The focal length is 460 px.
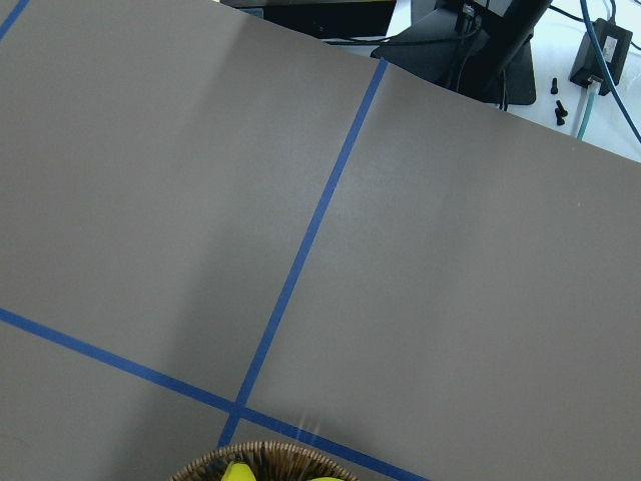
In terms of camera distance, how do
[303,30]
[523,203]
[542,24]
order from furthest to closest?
[542,24]
[303,30]
[523,203]

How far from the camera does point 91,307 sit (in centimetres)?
43.3

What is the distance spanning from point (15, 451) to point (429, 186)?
0.458 meters

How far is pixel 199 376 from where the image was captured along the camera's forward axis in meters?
0.424

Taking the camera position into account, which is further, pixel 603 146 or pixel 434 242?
pixel 603 146

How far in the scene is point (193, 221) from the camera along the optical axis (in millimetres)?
462

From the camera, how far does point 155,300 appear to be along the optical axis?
0.439m

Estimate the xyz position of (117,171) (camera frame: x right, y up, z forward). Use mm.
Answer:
(-206, 68, 469)

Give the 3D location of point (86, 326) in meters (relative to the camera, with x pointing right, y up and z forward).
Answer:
(-0.217, -0.081, 0.428)

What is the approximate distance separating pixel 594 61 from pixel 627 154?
0.137 m

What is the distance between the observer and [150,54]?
507mm

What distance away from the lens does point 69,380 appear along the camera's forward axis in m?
0.414

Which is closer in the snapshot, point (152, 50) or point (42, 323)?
point (42, 323)

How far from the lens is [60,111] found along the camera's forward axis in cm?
48.2

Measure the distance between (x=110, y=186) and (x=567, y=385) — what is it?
0.491m

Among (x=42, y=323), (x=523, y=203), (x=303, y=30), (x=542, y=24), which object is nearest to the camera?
(x=42, y=323)

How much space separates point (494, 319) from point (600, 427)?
0.457 feet

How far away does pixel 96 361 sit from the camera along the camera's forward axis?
0.421 metres

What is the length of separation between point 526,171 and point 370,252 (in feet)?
0.654

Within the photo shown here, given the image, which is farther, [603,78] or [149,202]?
[603,78]

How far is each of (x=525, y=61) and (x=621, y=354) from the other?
1.381 feet

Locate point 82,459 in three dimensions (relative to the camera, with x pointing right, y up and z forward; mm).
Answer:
(-206, -191, 398)

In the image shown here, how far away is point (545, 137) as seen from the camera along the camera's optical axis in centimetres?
52.0
